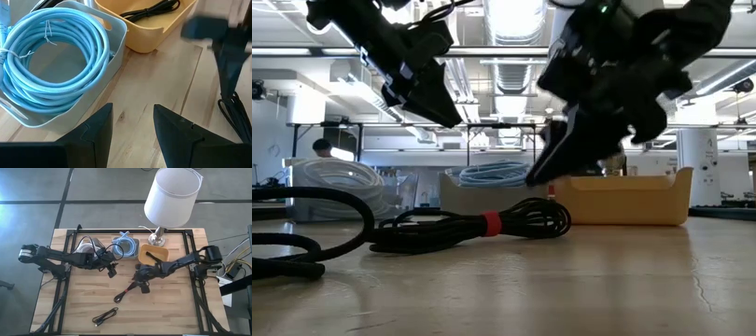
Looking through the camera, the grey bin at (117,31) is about 26 cm away.
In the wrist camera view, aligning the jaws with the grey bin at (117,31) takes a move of 1 cm left and 5 cm up.
